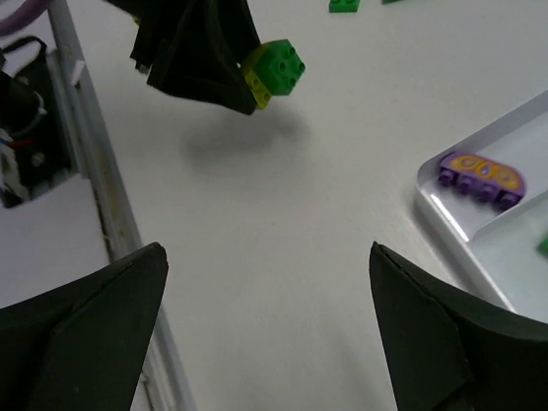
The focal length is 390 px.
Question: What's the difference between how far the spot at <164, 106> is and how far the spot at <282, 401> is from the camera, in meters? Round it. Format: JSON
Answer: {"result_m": 0.16}

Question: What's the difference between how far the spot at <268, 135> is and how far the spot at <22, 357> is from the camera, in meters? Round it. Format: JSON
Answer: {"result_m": 0.34}

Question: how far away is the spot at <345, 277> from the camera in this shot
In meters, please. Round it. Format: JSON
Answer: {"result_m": 0.33}

